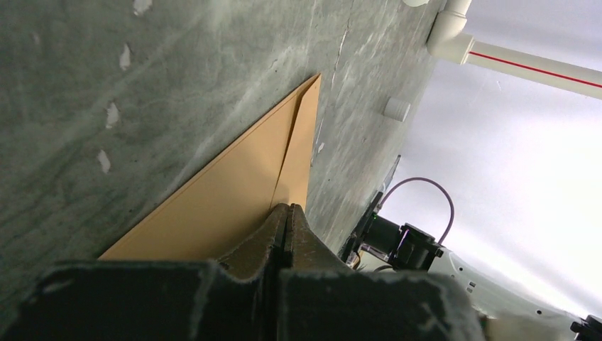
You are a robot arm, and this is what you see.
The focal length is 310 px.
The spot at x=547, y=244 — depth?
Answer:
The depth is 73.5 centimetres.
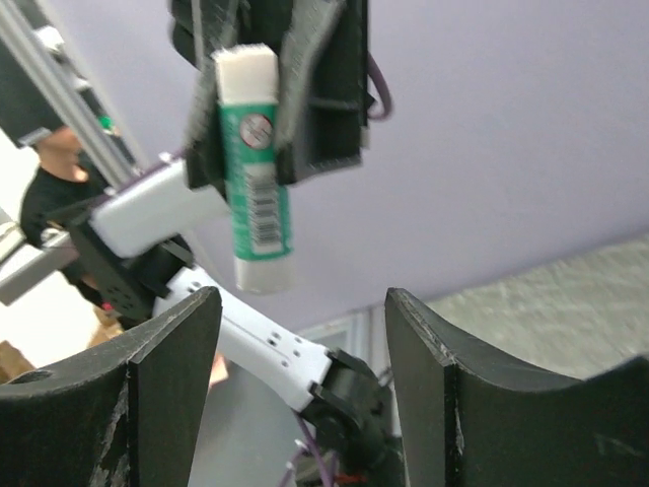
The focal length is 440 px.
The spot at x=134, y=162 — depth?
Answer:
The depth is 74.3 centimetres.
